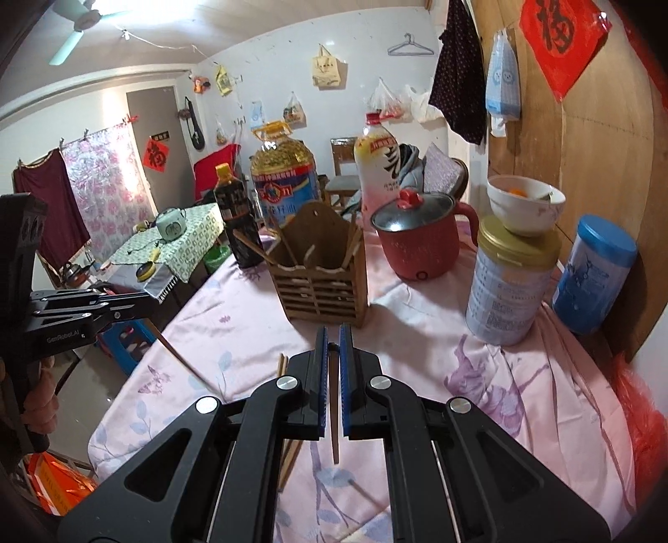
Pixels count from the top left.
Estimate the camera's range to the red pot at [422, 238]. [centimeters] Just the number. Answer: 41.6
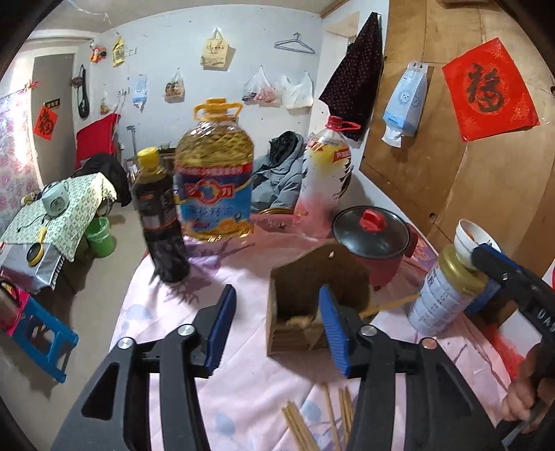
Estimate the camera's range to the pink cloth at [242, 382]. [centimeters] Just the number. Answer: 27.1
